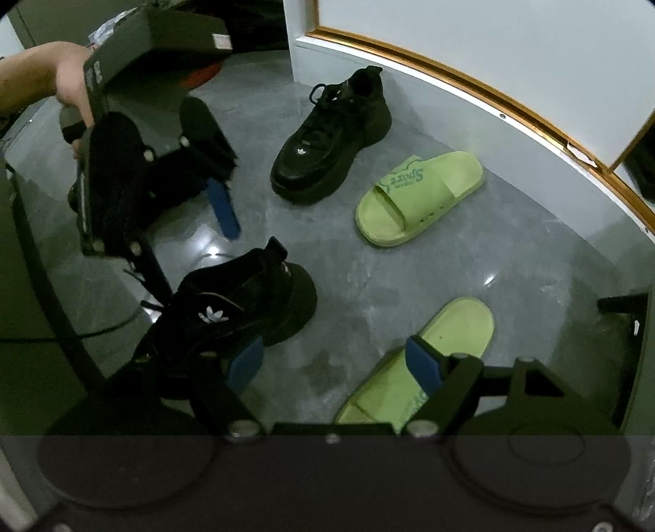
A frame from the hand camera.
i need the depth for the grey floor near 368,278
Use inches.
16.1 in
i need the depth for the wall near 491,53
Use inches.
11.3 in
i need the depth for the spot at pixel 437,269
Use inches.
16.0 in
